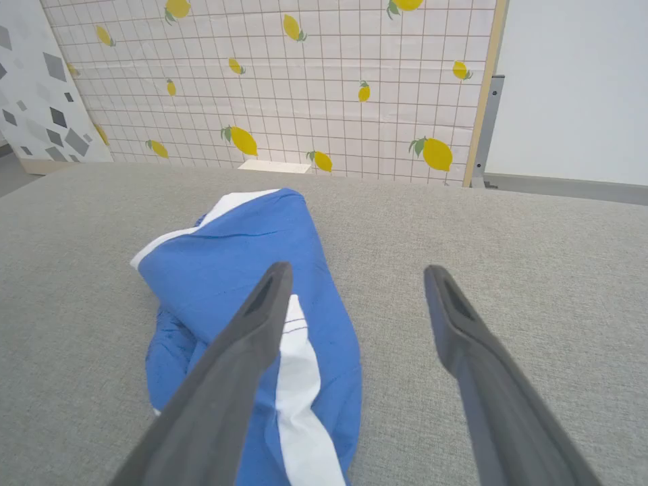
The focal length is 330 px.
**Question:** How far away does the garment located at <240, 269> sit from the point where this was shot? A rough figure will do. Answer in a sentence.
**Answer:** It's 26cm away.

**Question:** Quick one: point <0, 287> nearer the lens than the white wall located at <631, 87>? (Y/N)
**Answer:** Y

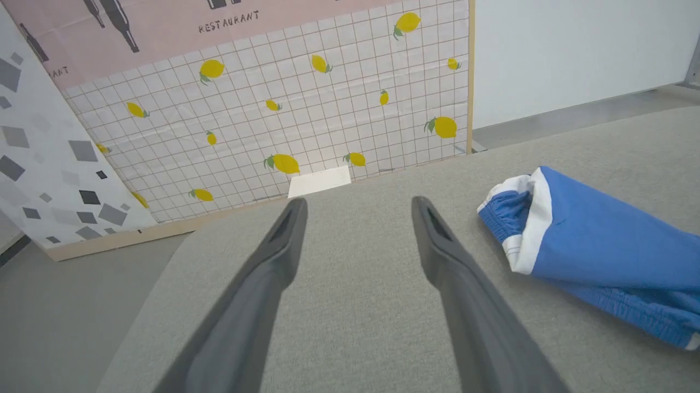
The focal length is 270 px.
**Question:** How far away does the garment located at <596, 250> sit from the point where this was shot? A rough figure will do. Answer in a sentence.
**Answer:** It's 20cm away.

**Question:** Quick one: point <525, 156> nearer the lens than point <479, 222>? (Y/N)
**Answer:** N

